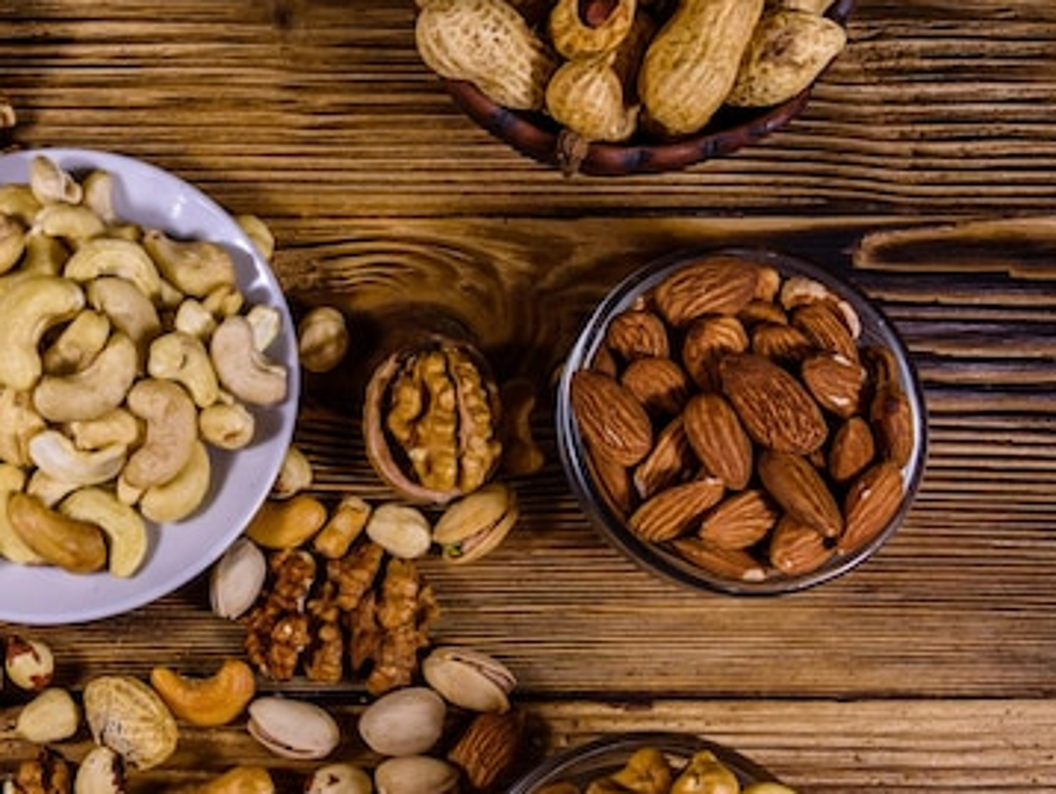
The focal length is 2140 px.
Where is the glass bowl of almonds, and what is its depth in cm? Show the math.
Position in the image: (741, 423)
Endpoints: (567, 364), (918, 479)
Span in pixels = sqrt((918 - 567)^2 + (479 - 364)^2) = 369 px
Actual span ≈ 8.5 cm
Distance = focal length * actual span / span in pixels = 2140 * 8.5 / 369 = 49.3 cm
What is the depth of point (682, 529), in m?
0.495
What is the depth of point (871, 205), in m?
0.553
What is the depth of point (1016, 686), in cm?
54.4
